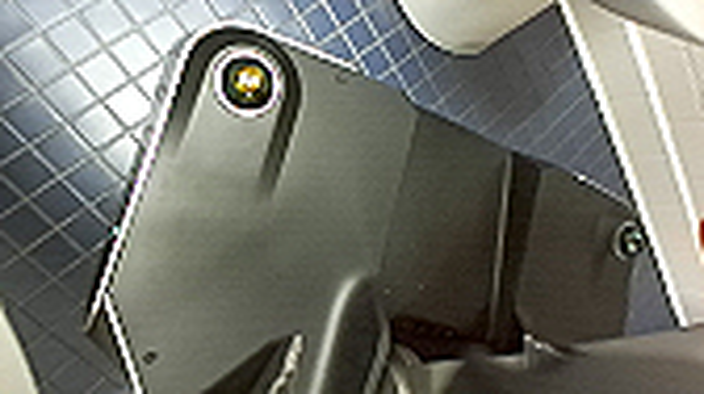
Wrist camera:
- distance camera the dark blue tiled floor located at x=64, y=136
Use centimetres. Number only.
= 50.4
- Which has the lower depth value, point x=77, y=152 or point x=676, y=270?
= point x=77, y=152
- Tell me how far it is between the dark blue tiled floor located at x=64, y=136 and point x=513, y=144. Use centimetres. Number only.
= 79.8
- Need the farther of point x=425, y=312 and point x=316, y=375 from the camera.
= point x=425, y=312
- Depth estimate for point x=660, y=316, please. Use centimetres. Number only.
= 112.3
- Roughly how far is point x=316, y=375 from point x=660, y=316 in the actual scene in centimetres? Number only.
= 126.2
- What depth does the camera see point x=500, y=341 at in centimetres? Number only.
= 44.6
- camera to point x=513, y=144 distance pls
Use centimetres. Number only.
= 80.3
